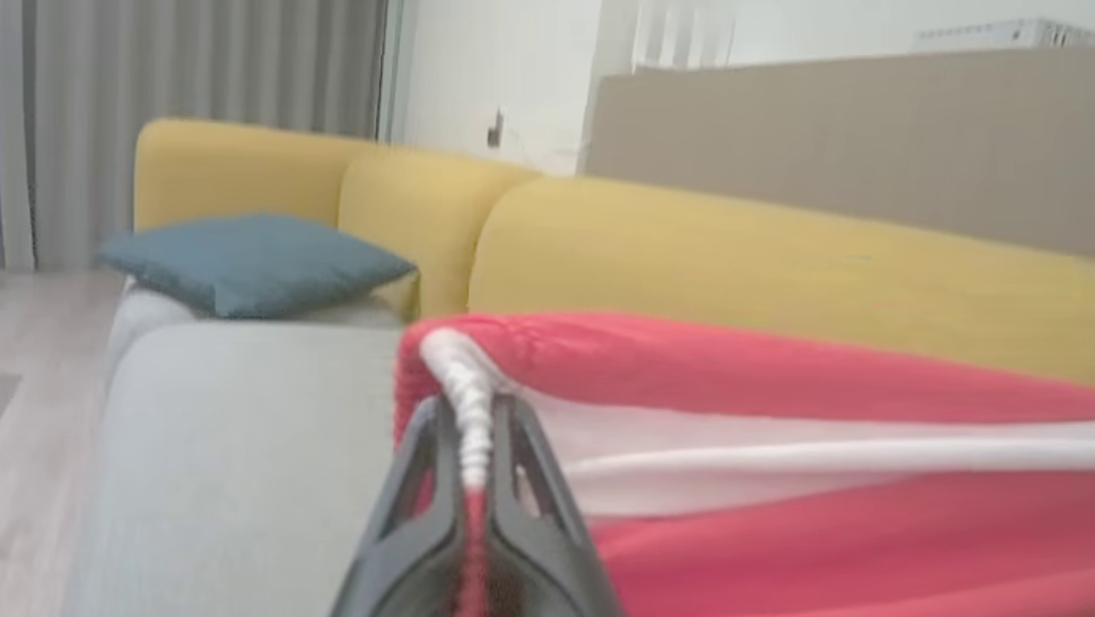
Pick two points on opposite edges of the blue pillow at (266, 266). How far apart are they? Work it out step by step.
True size ≈ 59.7 cm
Edge pixels: (114, 266), (414, 266)
Size in pixels = 414 - 114 = 300 px
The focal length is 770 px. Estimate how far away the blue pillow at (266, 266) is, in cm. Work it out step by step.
Depth = focal length · true size / size in pixels = 770 · 59.7 / 300 = 153.2 cm
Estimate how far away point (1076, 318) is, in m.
0.512
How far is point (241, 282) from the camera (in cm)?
138.6
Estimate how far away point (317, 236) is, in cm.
161.4
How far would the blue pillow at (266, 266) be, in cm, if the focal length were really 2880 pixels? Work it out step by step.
Depth = focal length · true size / size in pixels = 2880 · 59.7 / 300 = 573.1 cm
